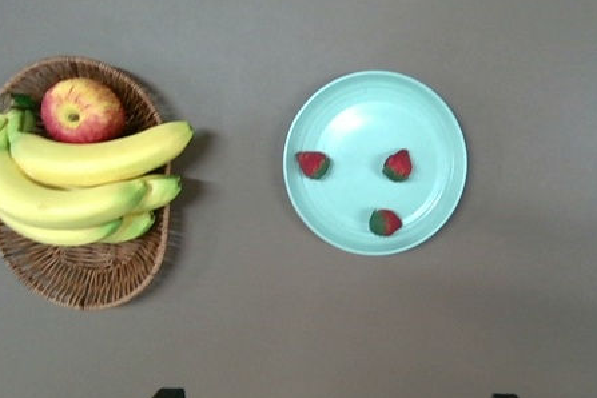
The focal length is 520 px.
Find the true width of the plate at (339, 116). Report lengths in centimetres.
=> 20.2 centimetres
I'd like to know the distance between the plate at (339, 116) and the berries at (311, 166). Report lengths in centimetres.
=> 6.4 centimetres
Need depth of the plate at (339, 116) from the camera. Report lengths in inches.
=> 22.6 inches
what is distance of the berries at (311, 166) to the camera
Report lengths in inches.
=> 22.1 inches
